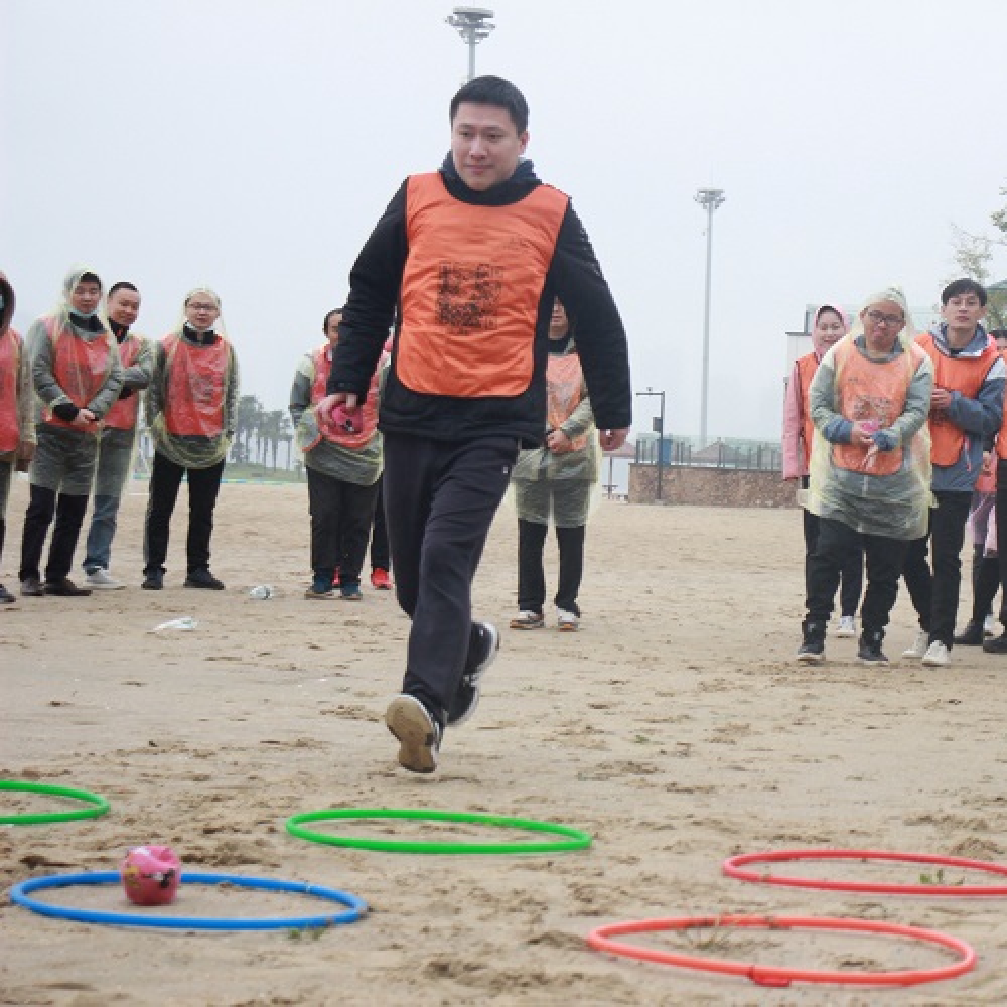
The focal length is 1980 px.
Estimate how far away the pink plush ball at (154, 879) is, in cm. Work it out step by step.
Endpoints: (151, 844), (151, 907)
True size ≈ 13.4 cm
Size in the image = 907 - 844 = 63 px
Depth = focal length · true size / size in the image = 1980 · 13.4 / 63 = 421.1 cm
